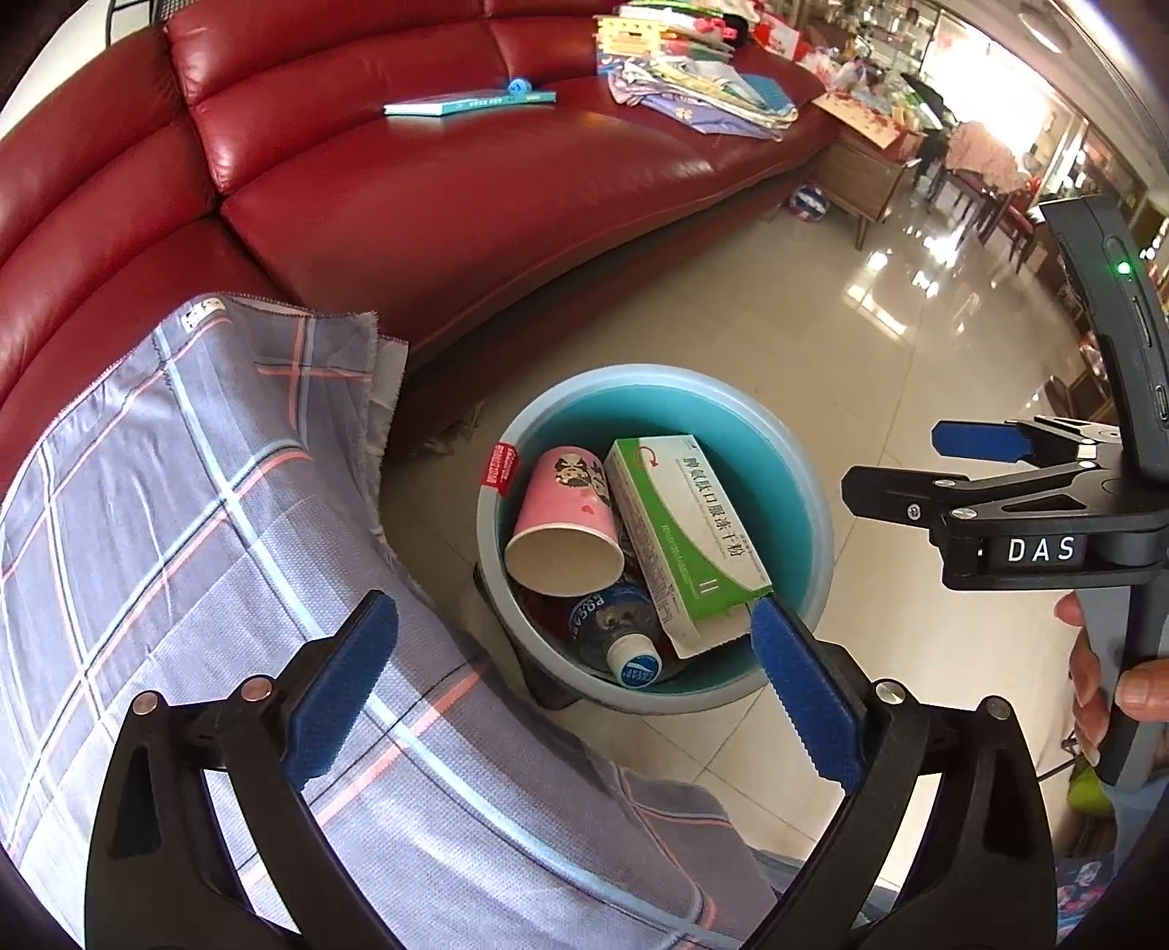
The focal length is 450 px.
Before I pick it up, is the pink paper cup @ (562, 549) wider than 0.03 m?
A. No B. Yes
-> B
please estimate depth for the teal bin @ (768, 479)
A. 0.167 m B. 0.085 m C. 0.325 m
-> C
Depth of the pink paper cup @ (562, 549) from the viewer?
A. 0.583 m B. 0.274 m C. 0.399 m
-> B
Estimate the true distance between the book @ (448, 104) and the pink paper cup @ (562, 549).
A. 1.567 m B. 0.763 m
-> B
how far between the plaid cloth @ (188, 525) and the teal bin @ (768, 479)
A. 0.806 m B. 0.390 m
-> B
